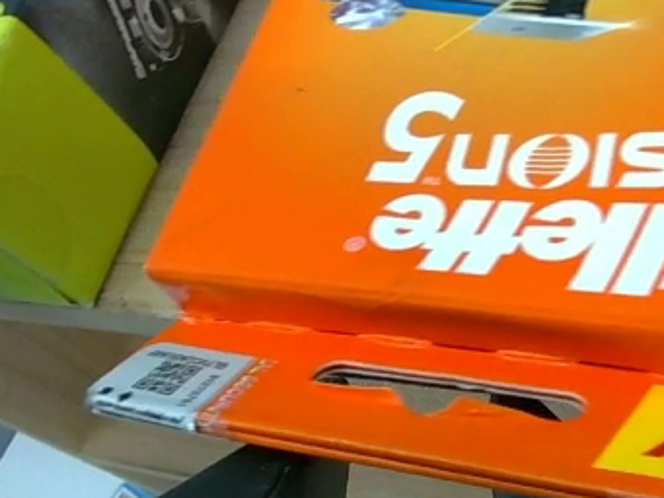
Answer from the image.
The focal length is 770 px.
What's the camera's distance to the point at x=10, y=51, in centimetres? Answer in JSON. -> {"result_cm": 17.2}
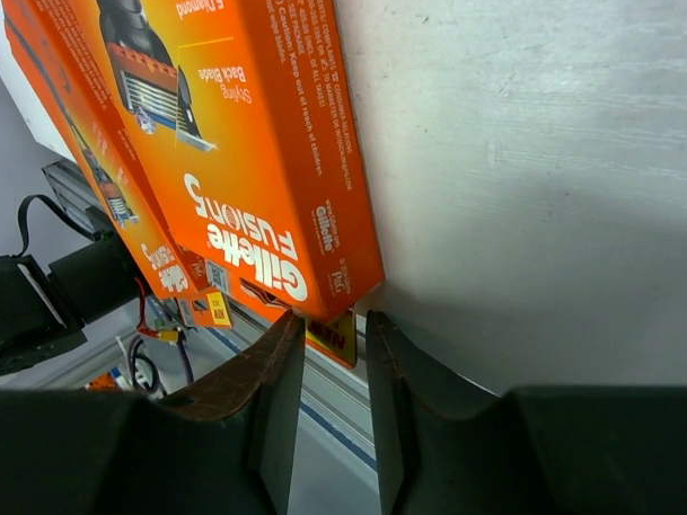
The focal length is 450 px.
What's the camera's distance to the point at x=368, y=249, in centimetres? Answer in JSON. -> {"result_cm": 12.7}
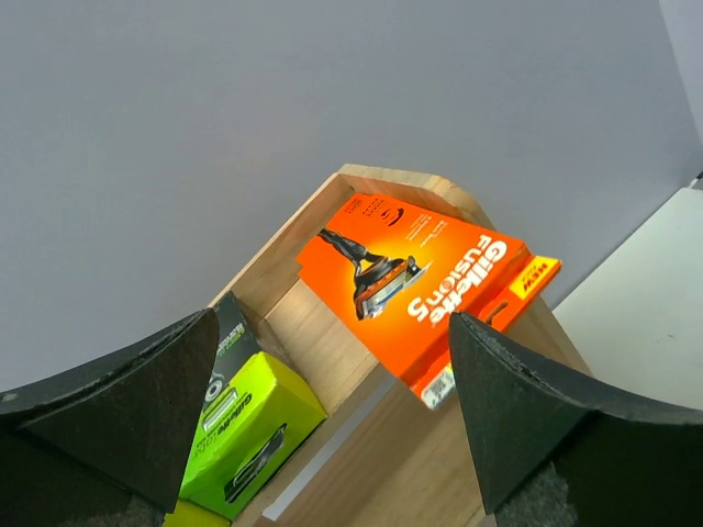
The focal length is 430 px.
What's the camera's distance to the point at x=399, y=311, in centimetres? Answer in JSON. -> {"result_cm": 25.8}
